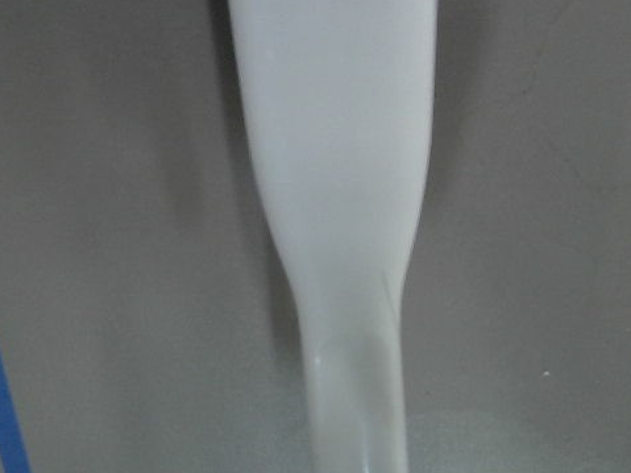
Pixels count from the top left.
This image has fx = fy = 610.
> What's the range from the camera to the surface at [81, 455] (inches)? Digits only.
9.1
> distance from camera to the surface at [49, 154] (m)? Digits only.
0.174
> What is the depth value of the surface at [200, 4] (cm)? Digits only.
15.7
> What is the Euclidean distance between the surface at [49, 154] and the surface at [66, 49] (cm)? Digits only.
3.2
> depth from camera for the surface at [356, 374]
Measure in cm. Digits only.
17.5
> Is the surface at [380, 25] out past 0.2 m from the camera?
no
